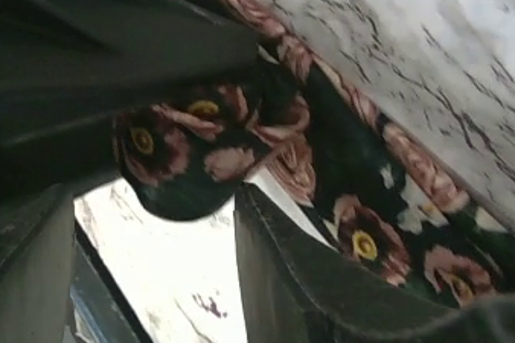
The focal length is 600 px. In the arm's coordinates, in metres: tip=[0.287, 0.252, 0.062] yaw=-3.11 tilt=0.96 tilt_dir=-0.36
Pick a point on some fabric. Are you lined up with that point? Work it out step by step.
Fabric: pixel (378, 197)
Spot straight below the gripper: (171, 186)
Error right in the image ~ 0.035 m
Error up in the image ~ 0.001 m
Image right, in the arm's axes = (cos(yaw), sin(yaw)) = (cos(-3.11), sin(-3.11)) = (-1.000, -0.032)
Image up, in the arm's axes = (-sin(yaw), cos(yaw)) = (0.032, -1.000)
Move = error right * image right + error up * image up = 0.035 * (-1.000, -0.032) + 0.001 * (0.032, -1.000) = (-0.035, -0.002) m
New position = tip + move = (0.287, 0.252) + (-0.035, -0.002) = (0.252, 0.250) m
Length of the move = sqrt((-0.035)**2 + (-0.002)**2) = 0.035 m
Lined up (within 0.02 m)? 0.035 >= 0.02, so no
